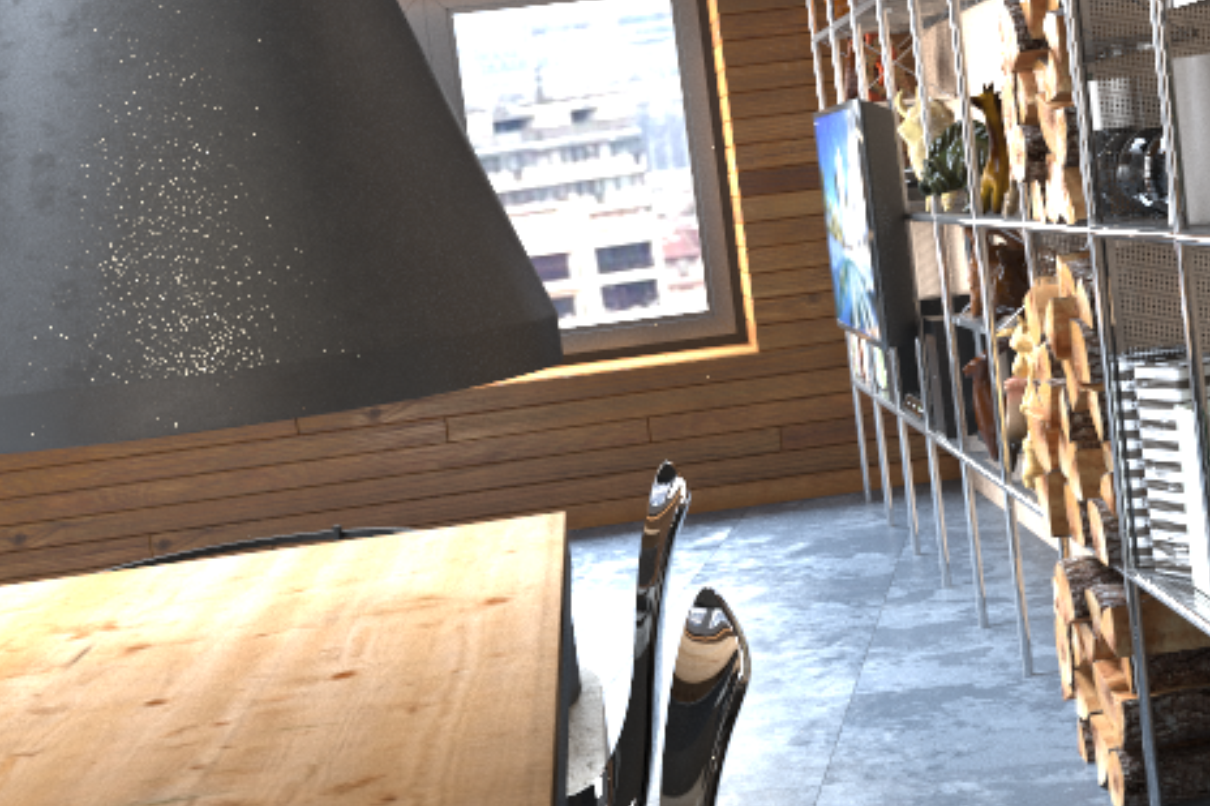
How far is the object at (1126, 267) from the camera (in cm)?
410.3
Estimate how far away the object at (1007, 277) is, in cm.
536.2
